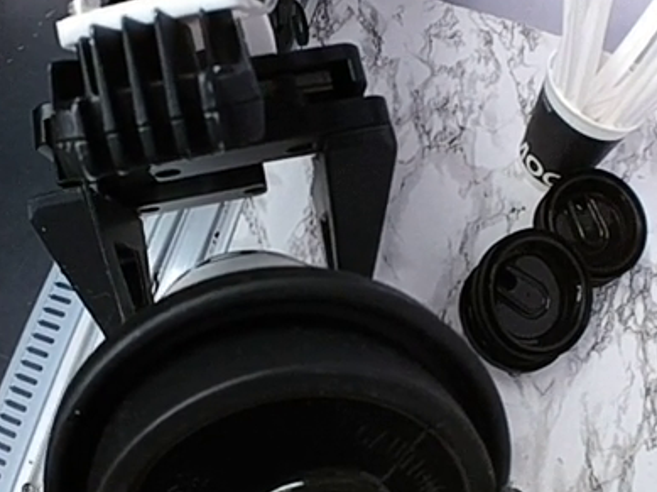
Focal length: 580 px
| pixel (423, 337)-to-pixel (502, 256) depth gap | 11 inches. |
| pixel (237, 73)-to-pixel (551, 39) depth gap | 20 inches. |
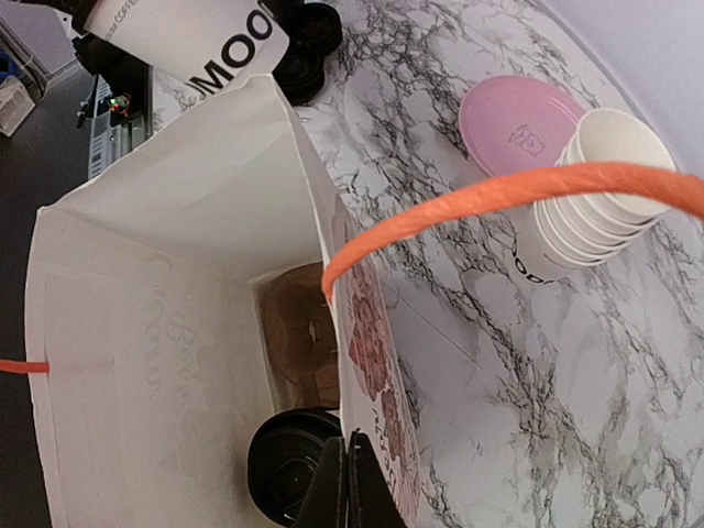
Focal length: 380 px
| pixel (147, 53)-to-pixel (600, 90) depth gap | 11 inches. |
